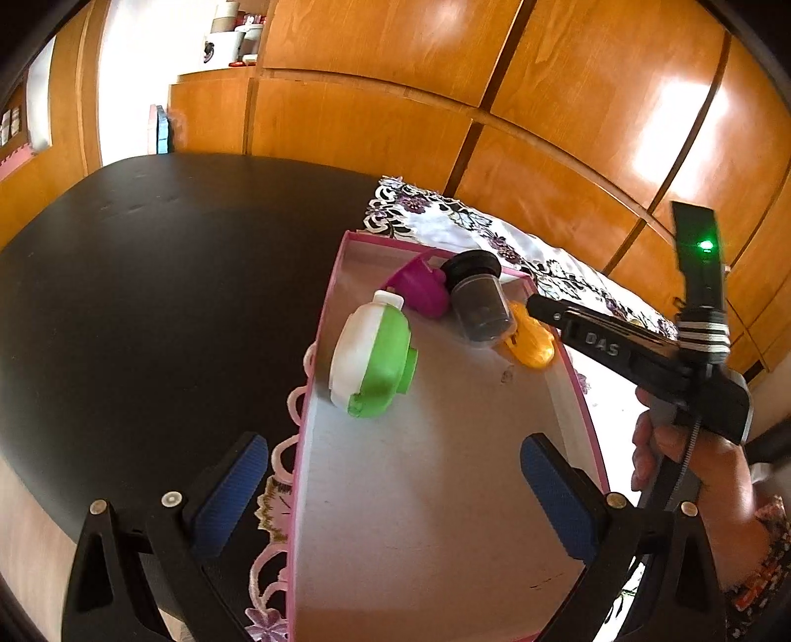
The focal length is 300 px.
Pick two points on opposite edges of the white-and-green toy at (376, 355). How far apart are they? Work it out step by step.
Actual span: about 4.5 cm
Endpoints: (335, 345), (415, 365)
Span in the image = sqrt((415 - 335)^2 + (365 - 345)^2) = 82 px
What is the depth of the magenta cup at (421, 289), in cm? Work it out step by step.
Actual span: about 5.0 cm
Endpoints: (401, 267), (444, 315)
Span in the image = sqrt((444 - 401)^2 + (315 - 267)^2) = 64 px
Depth = focal length * actual span / span in the image = 300 * 5.0 / 64 = 23.4 cm
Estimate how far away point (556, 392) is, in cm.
22.2
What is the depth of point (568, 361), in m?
0.21
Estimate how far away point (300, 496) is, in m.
0.13
